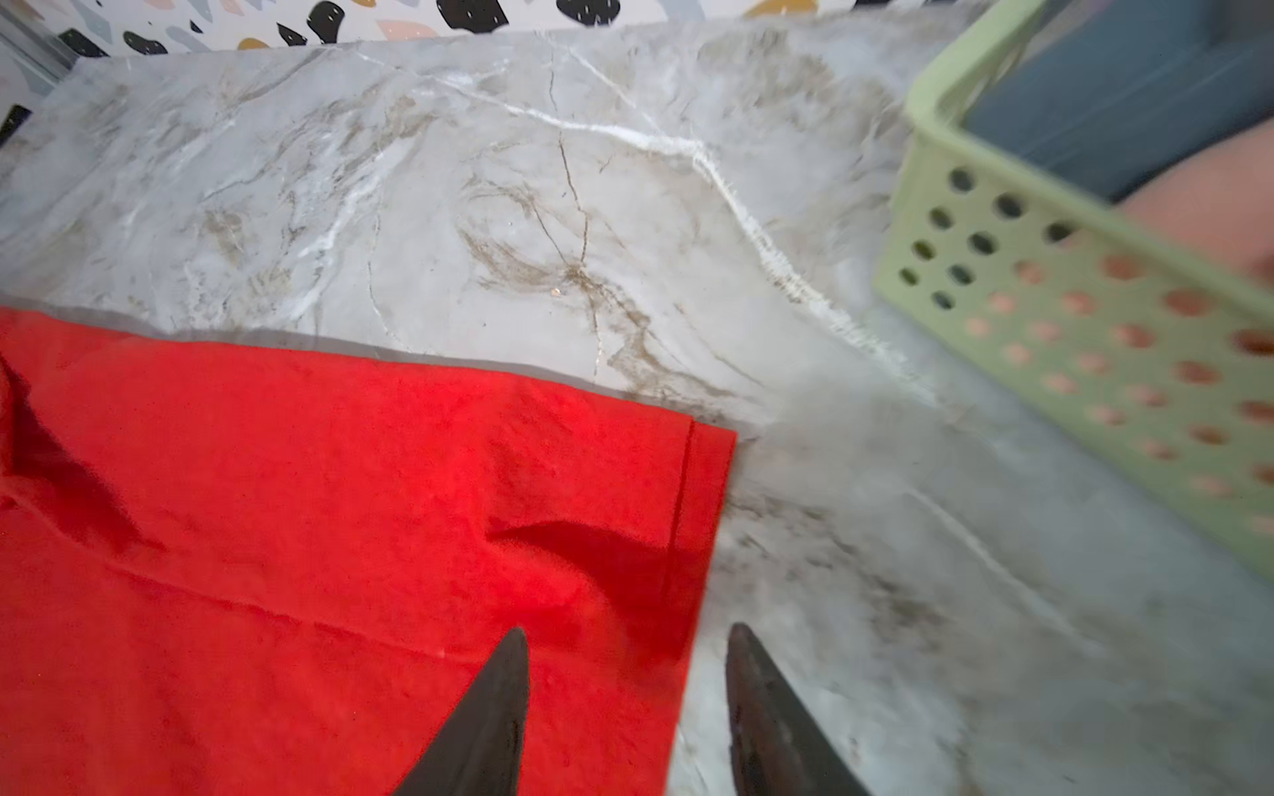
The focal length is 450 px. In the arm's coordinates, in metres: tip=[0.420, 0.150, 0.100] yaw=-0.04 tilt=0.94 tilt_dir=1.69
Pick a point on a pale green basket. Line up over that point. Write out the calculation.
Pale green basket: at (1108, 324)
Going straight down, the gripper lands at: (669, 638)
Offset right in the image: about 0.133 m
Offset up in the image: about 0.073 m
Image right, in the arm's axes = (cos(yaw), sin(yaw)) = (cos(-0.04), sin(-0.04)) = (0.999, -0.040)
Image up, in the arm's axes = (-sin(yaw), cos(yaw)) = (0.040, 0.999)
Move = offset right * image right + offset up * image up = 0.133 * (0.999, -0.040) + 0.073 * (0.040, 0.999) = (0.136, 0.068) m
Goal = tip + move = (0.420, 0.150) + (0.136, 0.068) = (0.556, 0.218) m
Length of the move = sqrt(0.136^2 + 0.068^2) = 0.152 m
Lined up already (within 0.02 m)? 0.152 >= 0.02, so no
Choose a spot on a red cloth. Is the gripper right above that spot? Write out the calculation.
Red cloth: at (285, 529)
Going straight down, the gripper lands at: (669, 638)
Offset right in the image: about -0.181 m
Offset up in the image: about 0.045 m
Image right, in the arm's axes = (cos(yaw), sin(yaw)) = (cos(-0.04), sin(-0.04)) = (0.999, -0.040)
Image up, in the arm's axes = (-sin(yaw), cos(yaw)) = (0.040, 0.999)
Move = offset right * image right + offset up * image up = -0.181 * (0.999, -0.040) + 0.045 * (0.040, 0.999) = (-0.179, 0.052) m
Goal = tip + move = (0.420, 0.150) + (-0.179, 0.052) = (0.241, 0.202) m
Length of the move = sqrt((-0.179)^2 + 0.052^2) = 0.186 m
Lined up (within 0.02 m)? 0.186 >= 0.02, so no
